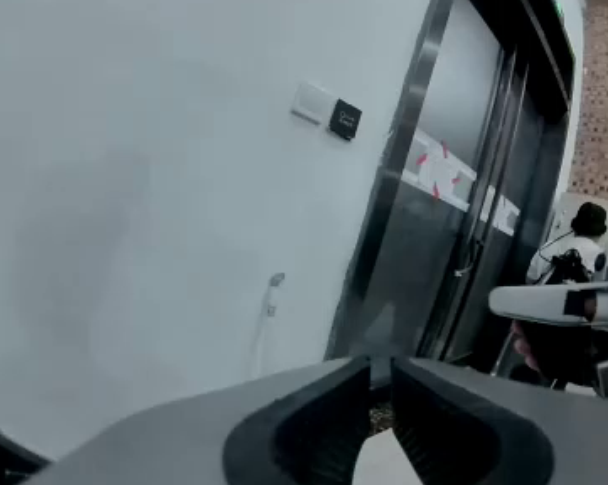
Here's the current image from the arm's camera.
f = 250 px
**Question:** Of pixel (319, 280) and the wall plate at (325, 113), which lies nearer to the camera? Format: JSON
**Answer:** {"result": "wall plate at (325, 113)"}

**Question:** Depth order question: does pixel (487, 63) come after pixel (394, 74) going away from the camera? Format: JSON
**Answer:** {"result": true}

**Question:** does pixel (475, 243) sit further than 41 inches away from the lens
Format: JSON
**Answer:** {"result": true}

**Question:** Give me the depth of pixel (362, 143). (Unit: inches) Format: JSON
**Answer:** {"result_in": 27.6}

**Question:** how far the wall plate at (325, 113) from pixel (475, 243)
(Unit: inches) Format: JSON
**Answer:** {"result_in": 50.1}

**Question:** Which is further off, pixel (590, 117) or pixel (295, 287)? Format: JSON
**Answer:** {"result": "pixel (590, 117)"}

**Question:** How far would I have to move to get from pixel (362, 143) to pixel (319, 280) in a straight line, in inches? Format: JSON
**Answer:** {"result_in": 16.6}

